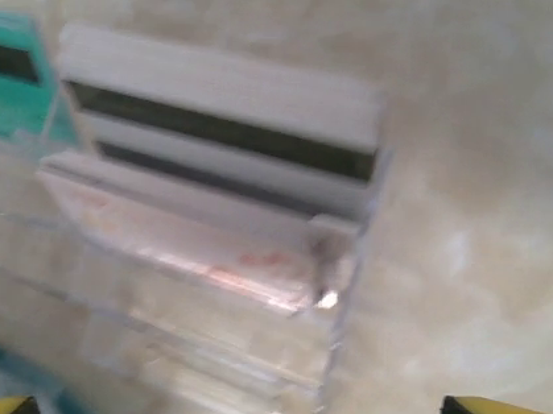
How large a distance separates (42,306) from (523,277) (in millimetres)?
217

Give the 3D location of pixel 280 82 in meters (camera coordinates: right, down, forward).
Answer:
(0.001, -0.028, 0.120)

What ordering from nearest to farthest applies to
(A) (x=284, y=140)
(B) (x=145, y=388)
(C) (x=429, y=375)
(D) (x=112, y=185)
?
1. (A) (x=284, y=140)
2. (D) (x=112, y=185)
3. (C) (x=429, y=375)
4. (B) (x=145, y=388)

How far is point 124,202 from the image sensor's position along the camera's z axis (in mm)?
145

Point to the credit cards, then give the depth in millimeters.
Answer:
[226, 103], 123 millimeters

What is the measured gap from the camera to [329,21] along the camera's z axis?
24.8 centimetres

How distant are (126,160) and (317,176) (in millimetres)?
63

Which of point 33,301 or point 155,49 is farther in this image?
point 33,301

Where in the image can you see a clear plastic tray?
[213, 340]

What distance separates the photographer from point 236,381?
222 millimetres

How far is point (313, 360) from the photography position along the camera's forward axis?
21.9 cm

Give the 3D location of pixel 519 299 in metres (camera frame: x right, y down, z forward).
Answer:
(0.095, 0.037, 0.209)

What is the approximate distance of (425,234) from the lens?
0.221 meters

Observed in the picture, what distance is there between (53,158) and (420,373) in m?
0.160

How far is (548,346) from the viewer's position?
0.668 ft

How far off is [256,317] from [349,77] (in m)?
0.116

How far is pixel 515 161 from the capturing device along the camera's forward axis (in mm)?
220

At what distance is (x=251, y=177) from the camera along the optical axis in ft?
0.458
